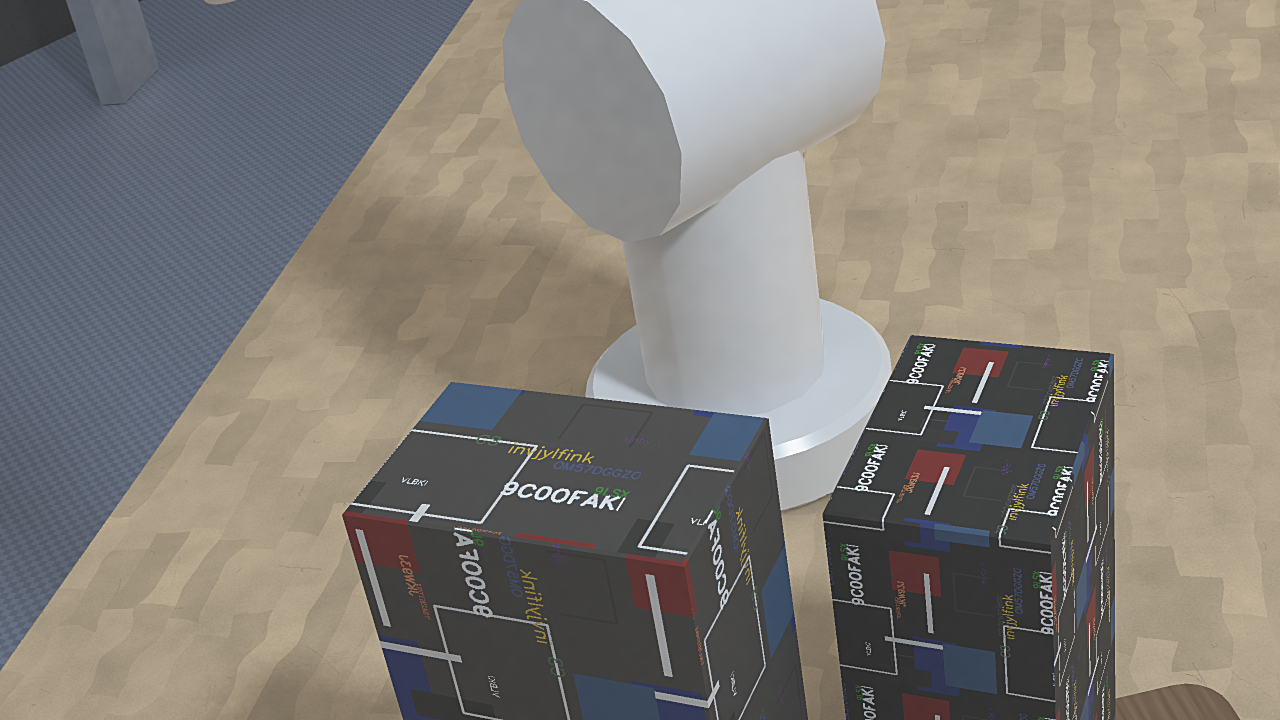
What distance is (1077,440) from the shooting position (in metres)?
0.514

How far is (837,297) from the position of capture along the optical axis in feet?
2.980

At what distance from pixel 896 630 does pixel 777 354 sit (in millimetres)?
255

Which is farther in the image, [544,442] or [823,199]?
[823,199]

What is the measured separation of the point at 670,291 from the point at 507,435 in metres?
0.249

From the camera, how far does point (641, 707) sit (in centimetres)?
48.2

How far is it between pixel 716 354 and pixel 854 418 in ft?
0.216

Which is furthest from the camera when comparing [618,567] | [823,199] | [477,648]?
[823,199]

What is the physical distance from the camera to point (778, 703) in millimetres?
527

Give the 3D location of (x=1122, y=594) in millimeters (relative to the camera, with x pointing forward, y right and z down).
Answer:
(695, 187, 91)

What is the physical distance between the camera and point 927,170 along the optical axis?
1.008 metres

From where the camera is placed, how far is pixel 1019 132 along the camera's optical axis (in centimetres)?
103.0

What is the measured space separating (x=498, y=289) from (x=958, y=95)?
12.48 inches

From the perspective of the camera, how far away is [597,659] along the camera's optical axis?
478 millimetres

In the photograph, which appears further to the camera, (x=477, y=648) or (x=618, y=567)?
(x=477, y=648)

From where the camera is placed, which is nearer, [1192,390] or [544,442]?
[544,442]

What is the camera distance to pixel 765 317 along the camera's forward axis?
74.8 cm

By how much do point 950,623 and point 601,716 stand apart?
103 millimetres

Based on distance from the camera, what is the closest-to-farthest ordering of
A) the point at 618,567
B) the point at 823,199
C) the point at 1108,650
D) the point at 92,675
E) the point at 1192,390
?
the point at 618,567 < the point at 1108,650 < the point at 92,675 < the point at 1192,390 < the point at 823,199

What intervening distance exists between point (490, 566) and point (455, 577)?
0.013 meters

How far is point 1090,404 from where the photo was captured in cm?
52.8

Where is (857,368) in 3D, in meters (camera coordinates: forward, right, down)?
(0.789, 0.096, 0.004)

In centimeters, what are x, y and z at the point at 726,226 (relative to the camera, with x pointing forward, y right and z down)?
(72.1, 3.5, -5.4)
